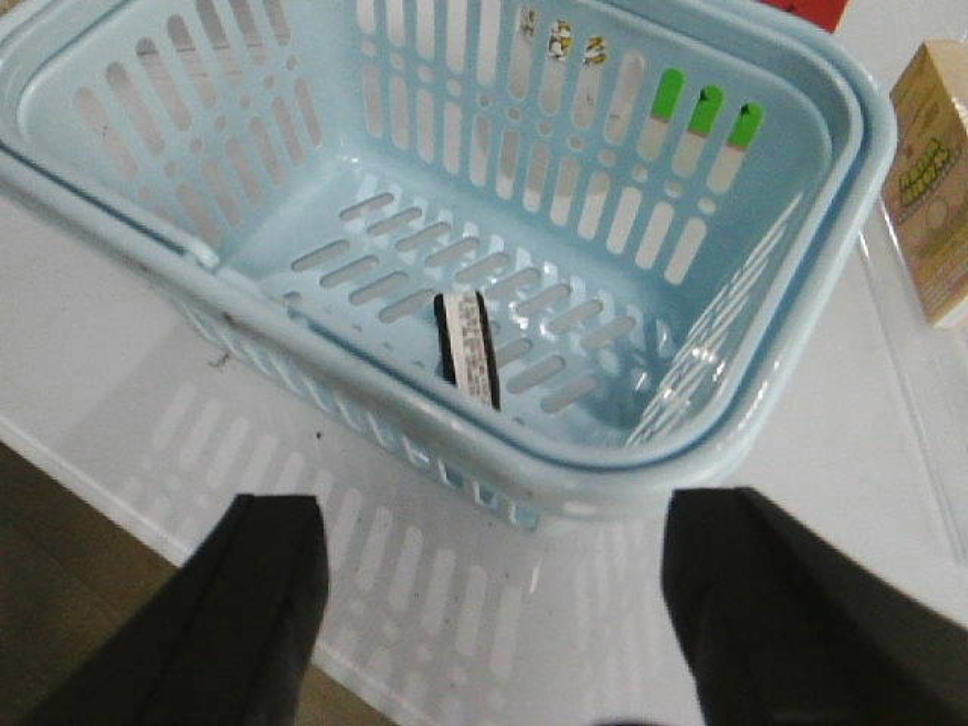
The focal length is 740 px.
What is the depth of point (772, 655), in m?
0.080
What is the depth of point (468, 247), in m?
0.468
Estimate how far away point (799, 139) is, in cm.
31.1
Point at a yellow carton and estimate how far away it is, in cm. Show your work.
Pixel: (926, 189)
Endpoints: (925, 43), (925, 315)
Size in the image = 315 − 43 = 272 px
Real size ≈ 16.3 cm
Distance = focal length × real size ÷ size in the image = 740 × 16.3 ÷ 272 = 44.3 cm
